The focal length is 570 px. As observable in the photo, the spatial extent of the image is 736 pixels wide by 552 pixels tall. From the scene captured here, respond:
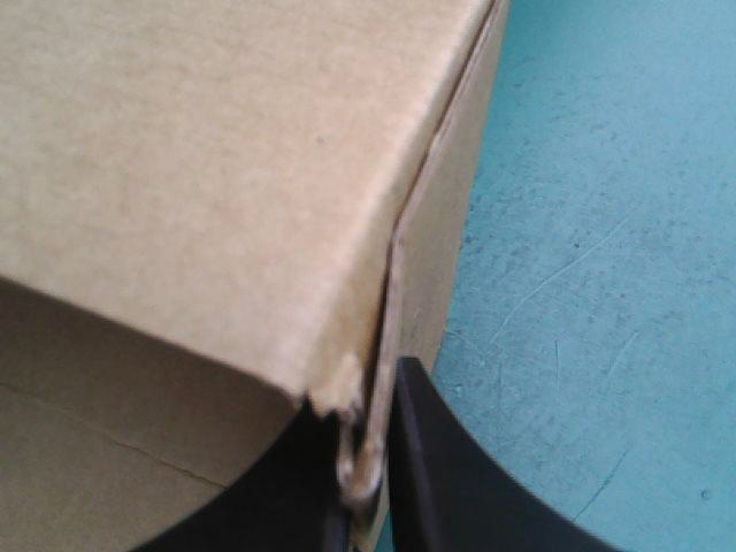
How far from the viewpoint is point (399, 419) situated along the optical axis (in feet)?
0.31

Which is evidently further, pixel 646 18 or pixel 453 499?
pixel 646 18

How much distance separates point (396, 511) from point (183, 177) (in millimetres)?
66

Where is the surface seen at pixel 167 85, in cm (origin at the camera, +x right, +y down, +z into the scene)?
(-3.8, -3.1, 10.9)

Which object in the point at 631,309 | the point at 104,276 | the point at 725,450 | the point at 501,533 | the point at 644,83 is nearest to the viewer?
the point at 501,533

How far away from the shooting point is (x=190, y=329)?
83 millimetres

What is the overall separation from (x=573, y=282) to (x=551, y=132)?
8.8 cm

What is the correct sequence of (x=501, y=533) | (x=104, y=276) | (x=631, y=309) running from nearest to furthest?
(x=501, y=533) → (x=104, y=276) → (x=631, y=309)

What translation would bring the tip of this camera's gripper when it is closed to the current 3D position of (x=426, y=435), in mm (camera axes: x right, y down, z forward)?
(8, -4, -35)

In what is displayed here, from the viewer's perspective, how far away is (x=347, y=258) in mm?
91

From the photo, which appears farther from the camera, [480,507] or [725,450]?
[725,450]

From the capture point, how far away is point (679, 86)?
318mm

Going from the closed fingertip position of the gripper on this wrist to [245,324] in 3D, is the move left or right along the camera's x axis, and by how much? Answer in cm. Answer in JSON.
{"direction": "left", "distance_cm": 1.9}

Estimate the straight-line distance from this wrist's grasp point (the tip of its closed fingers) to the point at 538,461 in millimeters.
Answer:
148

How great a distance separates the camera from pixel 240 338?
0.08 m

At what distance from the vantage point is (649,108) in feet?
1.03

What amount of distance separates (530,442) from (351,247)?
0.612 ft

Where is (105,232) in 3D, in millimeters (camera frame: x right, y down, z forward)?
(-41, -3, 91)

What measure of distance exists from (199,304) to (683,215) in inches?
10.65

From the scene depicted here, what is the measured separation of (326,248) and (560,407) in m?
0.19

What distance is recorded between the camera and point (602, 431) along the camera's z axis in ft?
0.80

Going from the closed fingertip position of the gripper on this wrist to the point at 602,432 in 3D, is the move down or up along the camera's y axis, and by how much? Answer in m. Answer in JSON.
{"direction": "down", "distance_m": 0.046}

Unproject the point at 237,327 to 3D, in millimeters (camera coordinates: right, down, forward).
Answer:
(-19, 11, 84)

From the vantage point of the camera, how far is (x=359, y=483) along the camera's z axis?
8.7 cm

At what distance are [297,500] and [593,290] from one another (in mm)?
233

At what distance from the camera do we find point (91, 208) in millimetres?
93

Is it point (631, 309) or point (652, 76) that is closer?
point (631, 309)
